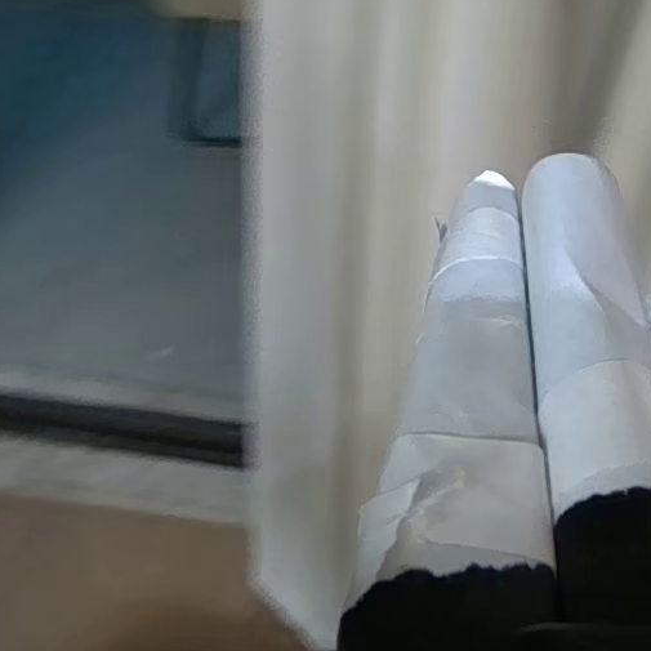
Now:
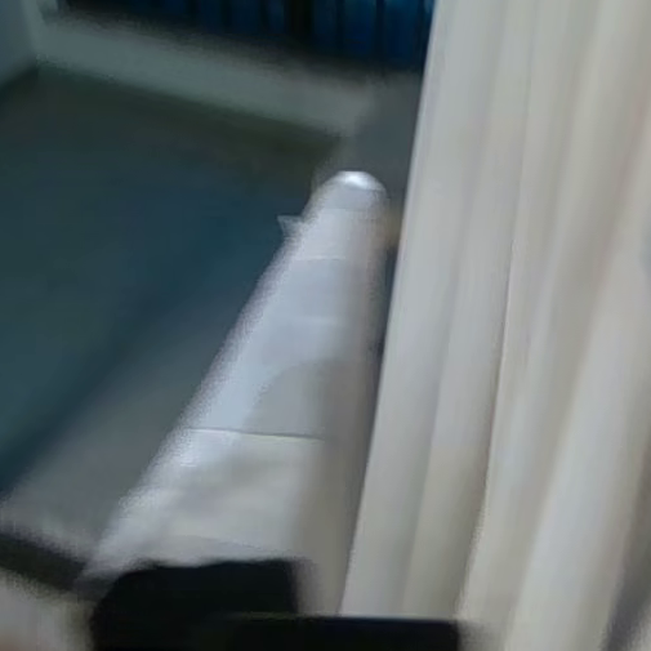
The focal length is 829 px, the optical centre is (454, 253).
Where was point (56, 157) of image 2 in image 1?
out of view
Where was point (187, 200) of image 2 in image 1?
[16, 22]
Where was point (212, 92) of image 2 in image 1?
out of view
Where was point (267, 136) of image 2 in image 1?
out of view
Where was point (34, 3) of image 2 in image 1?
out of view
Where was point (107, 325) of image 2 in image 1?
out of view
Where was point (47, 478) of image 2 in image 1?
out of view
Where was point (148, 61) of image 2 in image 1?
out of view
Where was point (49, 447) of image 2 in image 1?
out of view
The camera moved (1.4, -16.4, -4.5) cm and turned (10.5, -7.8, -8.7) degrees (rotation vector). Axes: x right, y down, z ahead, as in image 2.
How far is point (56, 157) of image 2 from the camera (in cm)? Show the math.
Same point in image 1: out of view, so can't triangulate
Depth by eye ≈ 231.2 cm
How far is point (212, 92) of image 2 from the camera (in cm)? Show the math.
Same point in image 1: out of view, so can't triangulate
Depth by eye ≈ 252.1 cm
